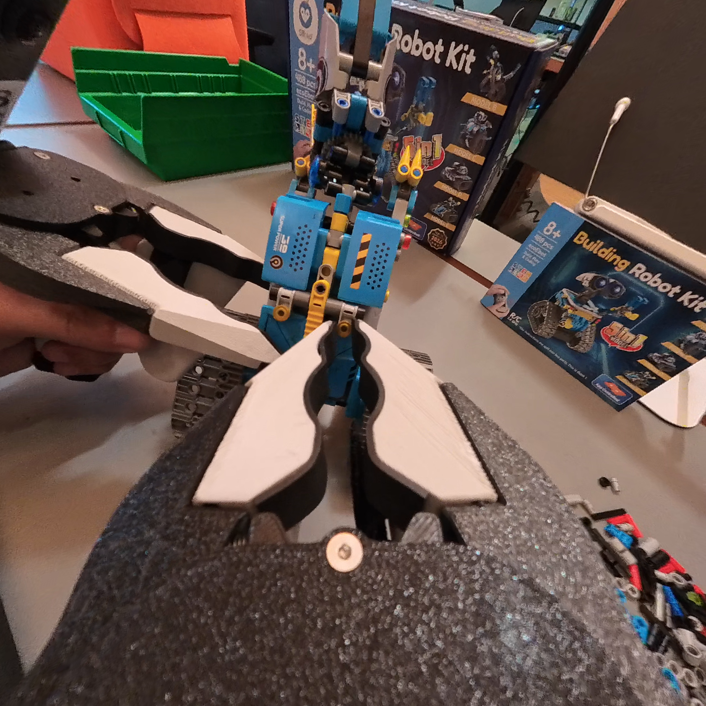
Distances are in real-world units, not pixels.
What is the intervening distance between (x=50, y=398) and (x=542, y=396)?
421 mm

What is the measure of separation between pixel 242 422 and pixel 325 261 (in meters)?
0.101

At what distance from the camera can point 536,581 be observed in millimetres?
51

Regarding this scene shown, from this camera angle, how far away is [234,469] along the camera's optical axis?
69 mm

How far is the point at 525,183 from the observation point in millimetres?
1652

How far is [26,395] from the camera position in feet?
0.713

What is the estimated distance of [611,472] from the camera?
27.0 centimetres

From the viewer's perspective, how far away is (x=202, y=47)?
1.807 feet

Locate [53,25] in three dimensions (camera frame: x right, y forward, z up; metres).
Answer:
(-0.115, 0.118, 0.125)

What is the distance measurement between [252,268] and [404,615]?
0.194m

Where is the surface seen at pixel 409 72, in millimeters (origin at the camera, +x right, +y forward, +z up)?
(62, 349, 313)

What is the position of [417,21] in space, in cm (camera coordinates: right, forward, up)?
(6.5, 31.9, 33.7)

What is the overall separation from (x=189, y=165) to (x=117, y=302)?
0.441 m

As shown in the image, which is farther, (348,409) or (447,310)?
(447,310)

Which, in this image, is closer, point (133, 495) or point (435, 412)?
point (133, 495)

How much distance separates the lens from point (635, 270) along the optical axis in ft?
0.922

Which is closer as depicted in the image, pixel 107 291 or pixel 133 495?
pixel 133 495

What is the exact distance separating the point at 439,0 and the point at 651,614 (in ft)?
9.386

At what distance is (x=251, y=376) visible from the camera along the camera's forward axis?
0.597ft

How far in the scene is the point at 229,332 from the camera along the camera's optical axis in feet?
0.476

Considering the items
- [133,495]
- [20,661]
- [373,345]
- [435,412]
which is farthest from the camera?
[20,661]

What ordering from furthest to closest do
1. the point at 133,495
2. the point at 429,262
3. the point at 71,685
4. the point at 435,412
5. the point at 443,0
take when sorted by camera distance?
the point at 443,0 → the point at 429,262 → the point at 435,412 → the point at 133,495 → the point at 71,685

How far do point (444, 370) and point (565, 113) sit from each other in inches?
11.25
